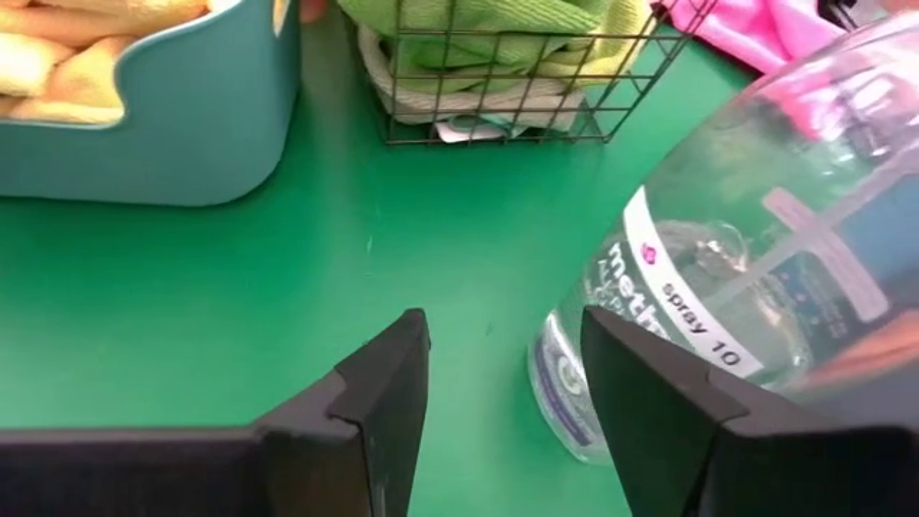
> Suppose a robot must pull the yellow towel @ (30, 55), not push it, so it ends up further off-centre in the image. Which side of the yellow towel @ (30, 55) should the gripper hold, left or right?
Left.
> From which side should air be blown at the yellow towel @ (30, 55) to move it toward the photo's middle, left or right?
Left.
